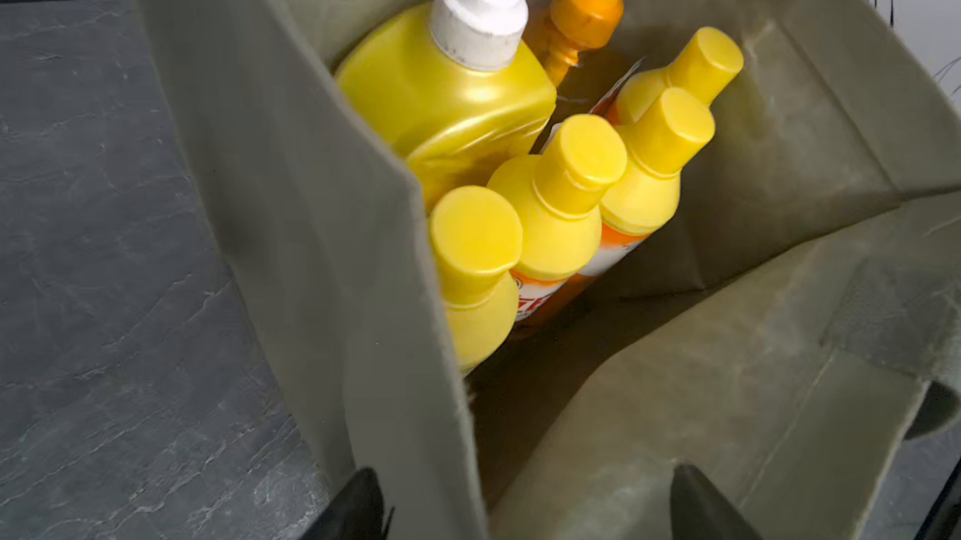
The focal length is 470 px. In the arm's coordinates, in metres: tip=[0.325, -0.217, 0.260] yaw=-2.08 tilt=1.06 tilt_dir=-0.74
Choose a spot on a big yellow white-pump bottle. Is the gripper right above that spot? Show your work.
Big yellow white-pump bottle: pixel (447, 100)
Spot straight below the gripper: (376, 507)
Offset right in the picture ≈ -0.018 m (measured in the arm's xy plane; from this camera angle, the point appears right of the landing spot)
Offset up in the picture ≈ 0.127 m
Picture right, in the arm's axes = (cos(yaw), sin(yaw)) = (cos(-2.08), sin(-2.08)) = (-0.487, -0.873)
Picture up, in the arm's axes = (-sin(yaw), cos(yaw)) = (0.873, -0.487)
Move = offset right × picture right + offset up × picture up = -0.018 × (-0.487, -0.873) + 0.127 × (0.873, -0.487) = (0.120, -0.046) m
Goal = tip + move = (0.325, -0.217) + (0.120, -0.046) = (0.445, -0.263) m
Length of the move = √(0.120² + (-0.046)²) = 0.129 m
Lined up (within 0.02 m)? 0.129 ≥ 0.02, so no
